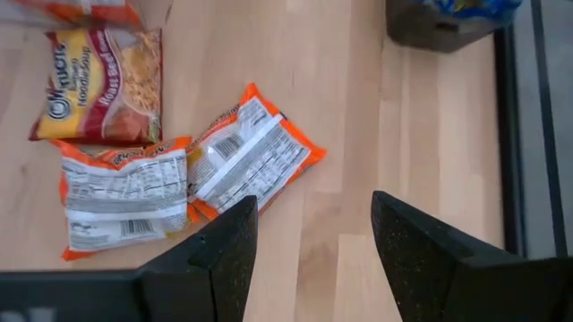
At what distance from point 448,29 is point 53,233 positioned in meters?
0.516

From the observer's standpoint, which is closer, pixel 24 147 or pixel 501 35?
pixel 24 147

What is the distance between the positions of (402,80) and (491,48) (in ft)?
0.584

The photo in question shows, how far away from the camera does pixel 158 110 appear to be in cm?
32.4

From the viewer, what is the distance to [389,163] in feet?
1.259

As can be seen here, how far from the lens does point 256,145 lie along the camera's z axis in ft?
1.050

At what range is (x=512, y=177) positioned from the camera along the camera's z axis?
1.325ft

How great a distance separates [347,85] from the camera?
39.1 centimetres

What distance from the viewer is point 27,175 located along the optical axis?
0.298 metres

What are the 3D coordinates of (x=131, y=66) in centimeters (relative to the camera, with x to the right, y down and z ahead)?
(-16.8, -10.1, 31.4)

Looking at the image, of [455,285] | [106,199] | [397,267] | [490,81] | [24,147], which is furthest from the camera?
[490,81]

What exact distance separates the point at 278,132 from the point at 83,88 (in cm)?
20.5

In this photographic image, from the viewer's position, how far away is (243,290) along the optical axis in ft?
0.271

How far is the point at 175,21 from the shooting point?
0.357 metres

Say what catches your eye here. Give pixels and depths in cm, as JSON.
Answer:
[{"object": "loose packets", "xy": [252, 161], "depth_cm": 31.1}]

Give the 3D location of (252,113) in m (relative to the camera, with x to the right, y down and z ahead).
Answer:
(-0.039, -0.053, 0.336)

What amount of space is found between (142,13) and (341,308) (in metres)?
0.427

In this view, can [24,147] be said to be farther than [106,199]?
Yes
